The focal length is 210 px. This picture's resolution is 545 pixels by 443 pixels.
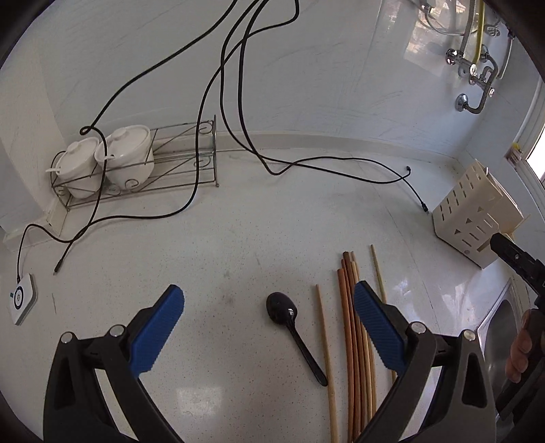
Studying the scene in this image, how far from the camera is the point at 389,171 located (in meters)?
0.42

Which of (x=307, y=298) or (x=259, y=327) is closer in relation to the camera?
(x=259, y=327)

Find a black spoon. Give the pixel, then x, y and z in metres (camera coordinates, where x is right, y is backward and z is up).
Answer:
(295, 336), at (0.029, -0.209, -0.119)

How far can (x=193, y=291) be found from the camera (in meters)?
0.23

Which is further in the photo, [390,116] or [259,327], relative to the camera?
[390,116]

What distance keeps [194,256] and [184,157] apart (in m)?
0.20

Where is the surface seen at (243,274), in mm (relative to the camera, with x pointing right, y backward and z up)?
(-32, -248, -56)

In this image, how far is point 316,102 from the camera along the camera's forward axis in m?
0.34

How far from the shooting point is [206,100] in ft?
0.95

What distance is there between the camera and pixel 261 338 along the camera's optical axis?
20.7cm

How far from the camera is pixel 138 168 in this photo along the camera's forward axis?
0.847 ft

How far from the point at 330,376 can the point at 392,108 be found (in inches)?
20.21

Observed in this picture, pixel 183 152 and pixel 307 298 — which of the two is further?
pixel 183 152

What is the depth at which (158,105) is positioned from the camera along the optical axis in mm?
270

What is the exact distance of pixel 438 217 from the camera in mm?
330

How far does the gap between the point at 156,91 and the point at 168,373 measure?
39.4 centimetres

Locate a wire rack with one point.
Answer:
(216, 152)

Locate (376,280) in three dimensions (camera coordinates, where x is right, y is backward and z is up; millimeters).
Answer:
(151, -263, -73)

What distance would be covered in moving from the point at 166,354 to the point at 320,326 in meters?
0.18
